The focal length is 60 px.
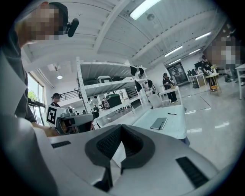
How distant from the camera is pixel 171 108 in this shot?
81.8 cm

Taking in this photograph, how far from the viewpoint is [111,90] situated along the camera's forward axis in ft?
5.323

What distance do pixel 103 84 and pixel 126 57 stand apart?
2240mm

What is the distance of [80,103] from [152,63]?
24.731 feet

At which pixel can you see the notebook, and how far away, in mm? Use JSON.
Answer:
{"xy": [158, 123], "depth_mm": 632}

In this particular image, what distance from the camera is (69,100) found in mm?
4516

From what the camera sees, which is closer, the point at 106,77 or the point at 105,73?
the point at 106,77

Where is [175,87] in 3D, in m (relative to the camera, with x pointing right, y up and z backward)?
(1.999, 0.364, -1.746)

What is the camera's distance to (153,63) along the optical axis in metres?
3.742

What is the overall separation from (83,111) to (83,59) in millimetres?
5447

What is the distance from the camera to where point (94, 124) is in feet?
2.072

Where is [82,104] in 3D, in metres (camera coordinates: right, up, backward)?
(-4.343, -0.818, -5.361)

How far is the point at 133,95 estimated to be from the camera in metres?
5.467

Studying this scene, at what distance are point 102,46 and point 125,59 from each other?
119.7 cm

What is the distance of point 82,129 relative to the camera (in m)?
0.163

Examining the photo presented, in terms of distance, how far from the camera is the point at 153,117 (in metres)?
0.825

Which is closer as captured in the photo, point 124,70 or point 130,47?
point 124,70

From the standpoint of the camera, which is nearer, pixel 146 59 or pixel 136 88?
pixel 136 88
